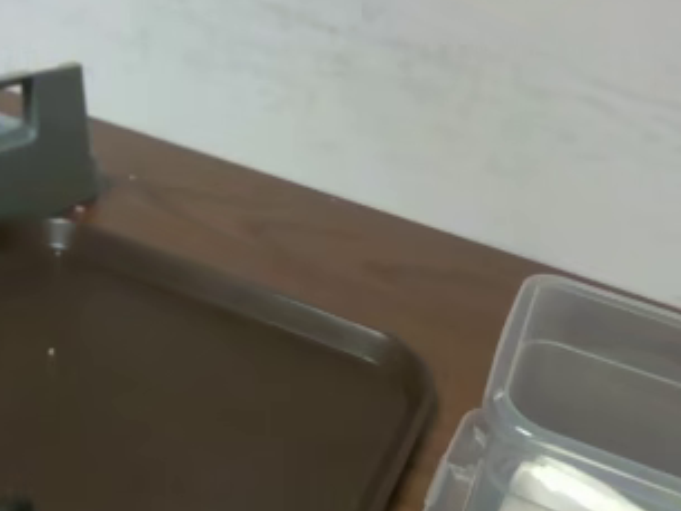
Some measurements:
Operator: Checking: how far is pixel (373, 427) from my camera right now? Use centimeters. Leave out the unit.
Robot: 37.6
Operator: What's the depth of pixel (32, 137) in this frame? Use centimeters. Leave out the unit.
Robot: 48.4
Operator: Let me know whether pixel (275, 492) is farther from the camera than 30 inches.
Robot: No
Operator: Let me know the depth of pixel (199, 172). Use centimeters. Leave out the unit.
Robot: 64.2
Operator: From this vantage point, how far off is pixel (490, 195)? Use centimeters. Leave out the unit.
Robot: 60.5
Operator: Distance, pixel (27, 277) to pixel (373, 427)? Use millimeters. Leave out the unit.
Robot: 225
